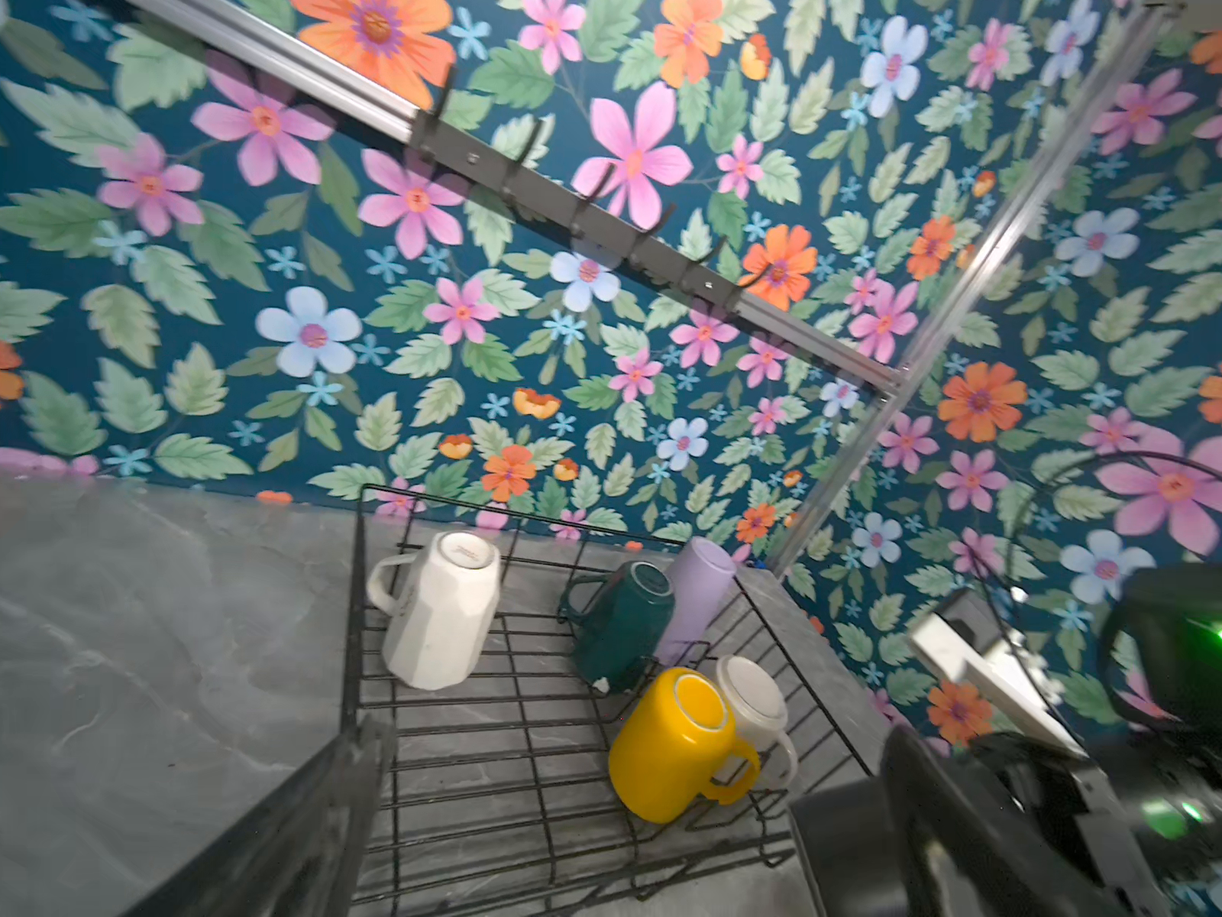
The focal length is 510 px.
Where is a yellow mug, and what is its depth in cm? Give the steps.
Position in the image: (674, 743)
Opposite edges: (614, 788), (733, 717)
Size in the image = √((733 - 614)² + (788 - 717)²) = 139 px
Real size ≈ 11.7 cm
Depth = focal length · real size / size in the image = 510 · 11.7 / 139 = 42.9 cm
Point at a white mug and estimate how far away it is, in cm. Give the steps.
Position in the image: (445, 606)
Opposite edges: (389, 624), (498, 597)
Size in the image = √((498 - 389)² + (624 - 597)²) = 112 px
Real size ≈ 9.0 cm
Depth = focal length · real size / size in the image = 510 · 9.0 / 112 = 41.0 cm
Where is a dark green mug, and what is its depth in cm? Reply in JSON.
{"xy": [624, 619], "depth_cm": 49.7}
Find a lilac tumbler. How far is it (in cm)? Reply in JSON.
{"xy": [699, 575], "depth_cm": 57.0}
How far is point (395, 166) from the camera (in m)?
0.479
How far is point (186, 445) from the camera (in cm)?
52.5
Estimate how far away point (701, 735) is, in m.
0.402
